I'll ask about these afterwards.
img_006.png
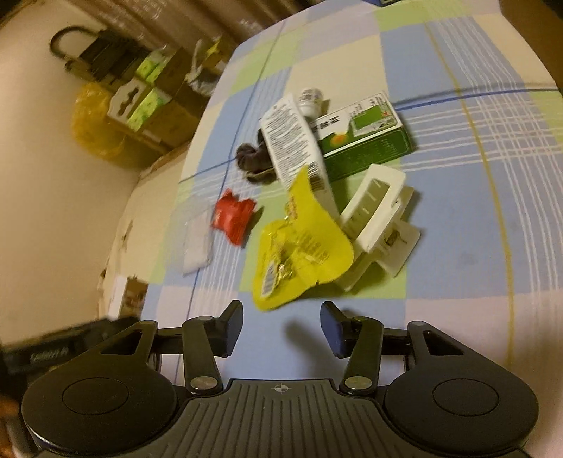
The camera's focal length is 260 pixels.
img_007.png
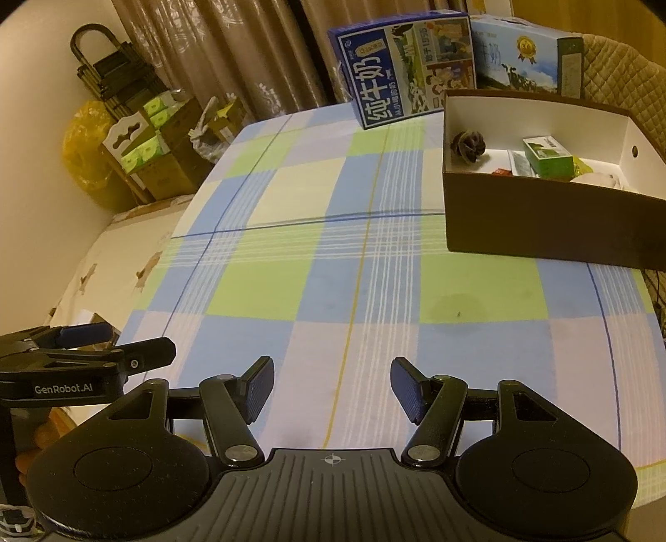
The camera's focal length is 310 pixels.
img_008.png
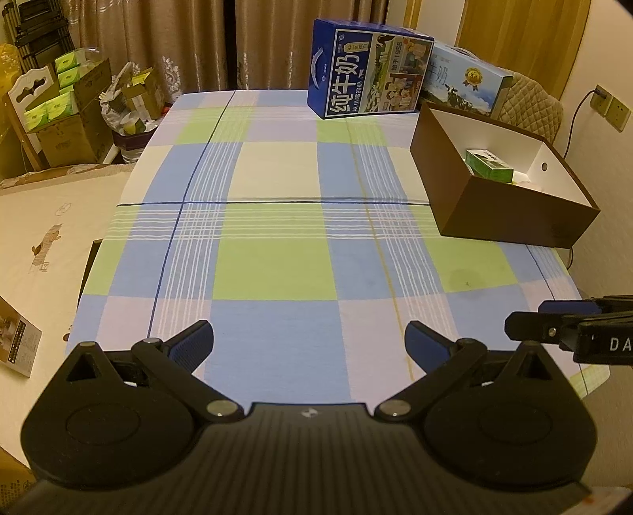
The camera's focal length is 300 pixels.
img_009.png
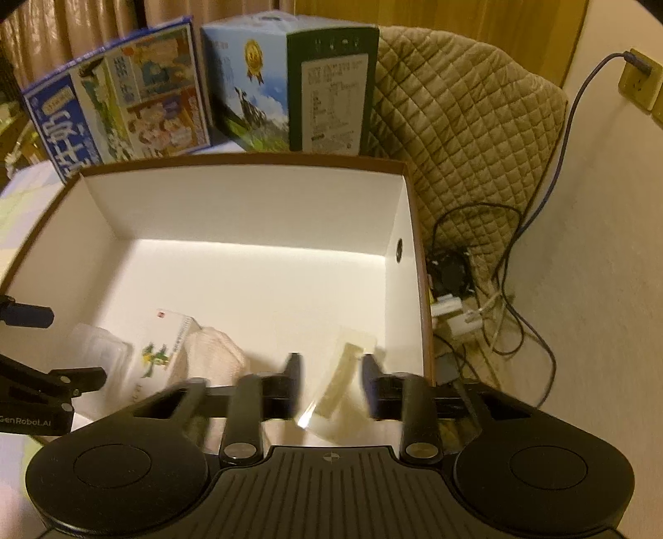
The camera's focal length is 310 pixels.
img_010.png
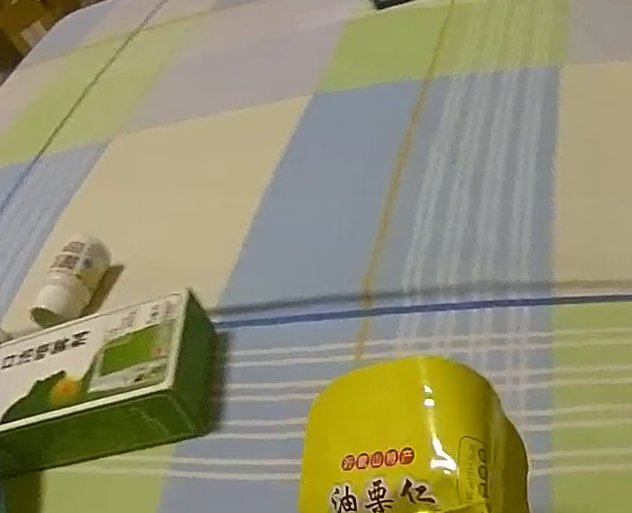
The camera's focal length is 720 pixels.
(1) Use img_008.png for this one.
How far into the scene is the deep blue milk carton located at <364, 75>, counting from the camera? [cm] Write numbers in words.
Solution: fifty-seven centimetres
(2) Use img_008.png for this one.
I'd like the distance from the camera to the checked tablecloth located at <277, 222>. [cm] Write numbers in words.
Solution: forty-two centimetres
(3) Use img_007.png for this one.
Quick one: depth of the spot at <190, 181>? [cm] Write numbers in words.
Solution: one hundred twenty-five centimetres
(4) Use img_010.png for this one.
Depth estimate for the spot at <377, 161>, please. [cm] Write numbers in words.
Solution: thirty-seven centimetres
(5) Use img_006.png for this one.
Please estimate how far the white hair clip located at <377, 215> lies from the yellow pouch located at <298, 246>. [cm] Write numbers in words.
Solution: five centimetres
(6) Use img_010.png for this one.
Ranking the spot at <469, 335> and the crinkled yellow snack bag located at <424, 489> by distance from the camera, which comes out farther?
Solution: the spot at <469, 335>
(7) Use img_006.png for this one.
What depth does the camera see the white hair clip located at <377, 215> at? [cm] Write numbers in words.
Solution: sixteen centimetres
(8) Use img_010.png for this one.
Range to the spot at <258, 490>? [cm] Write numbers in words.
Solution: twenty-five centimetres
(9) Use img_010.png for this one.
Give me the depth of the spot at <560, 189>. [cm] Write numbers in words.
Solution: thirty-one centimetres
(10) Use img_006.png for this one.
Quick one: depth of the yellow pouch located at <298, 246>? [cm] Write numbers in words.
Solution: seventeen centimetres
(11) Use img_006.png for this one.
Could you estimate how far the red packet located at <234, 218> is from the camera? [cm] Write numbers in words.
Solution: twenty-six centimetres
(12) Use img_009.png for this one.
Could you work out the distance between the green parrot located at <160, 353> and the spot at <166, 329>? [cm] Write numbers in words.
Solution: two centimetres
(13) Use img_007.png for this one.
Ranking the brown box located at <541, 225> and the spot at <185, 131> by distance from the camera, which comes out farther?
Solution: the spot at <185, 131>
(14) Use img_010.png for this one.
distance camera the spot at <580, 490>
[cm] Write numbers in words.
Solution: twenty-one centimetres
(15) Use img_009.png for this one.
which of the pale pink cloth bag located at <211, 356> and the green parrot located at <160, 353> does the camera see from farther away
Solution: the green parrot
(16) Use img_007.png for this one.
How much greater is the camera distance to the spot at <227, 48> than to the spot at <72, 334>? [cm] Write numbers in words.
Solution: one hundred thirteen centimetres
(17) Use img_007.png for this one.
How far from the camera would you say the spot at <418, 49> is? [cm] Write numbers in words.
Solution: forty-six centimetres
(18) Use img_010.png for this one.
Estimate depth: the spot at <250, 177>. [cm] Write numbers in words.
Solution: forty centimetres
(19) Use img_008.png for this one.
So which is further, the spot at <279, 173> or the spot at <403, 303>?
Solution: the spot at <279, 173>
